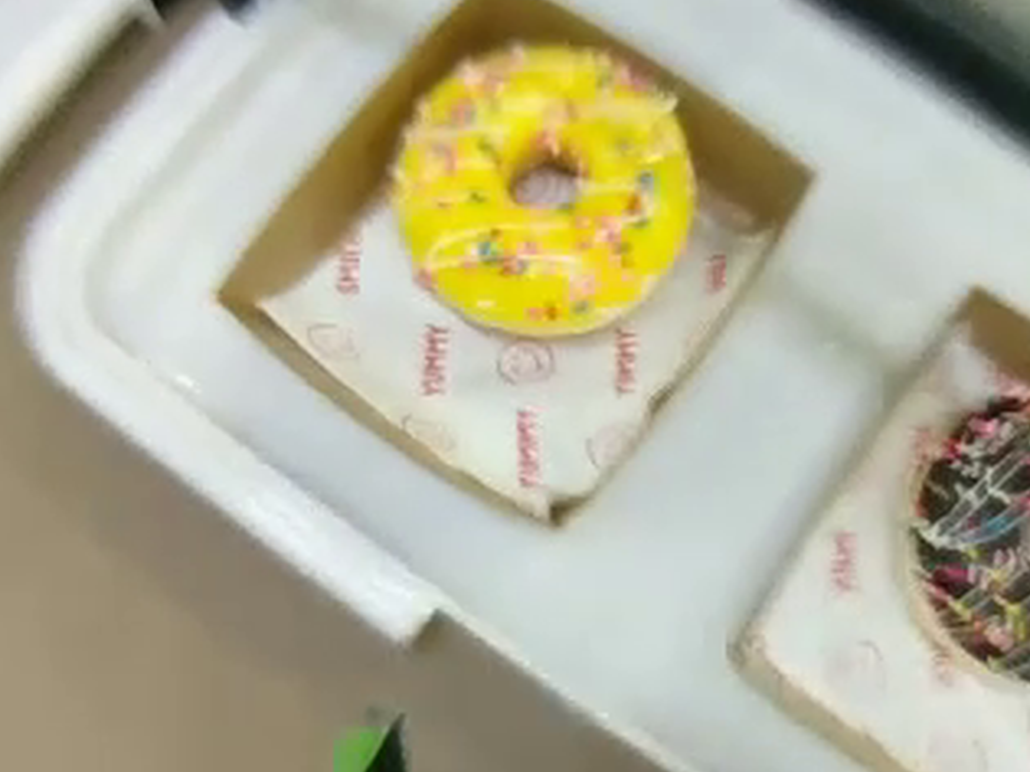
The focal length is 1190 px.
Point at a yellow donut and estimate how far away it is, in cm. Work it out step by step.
Position in the image: (518, 266)
Opposite edges: (394, 191), (694, 191)
Size in the image = 694 − 394 = 300 px
Actual size ≈ 9.2 cm
Depth = focal length × actual size / size in the image = 1190 × 9.2 / 300 = 36.5 cm
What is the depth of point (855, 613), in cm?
36.5
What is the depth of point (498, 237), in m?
0.34
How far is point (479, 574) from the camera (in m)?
0.35
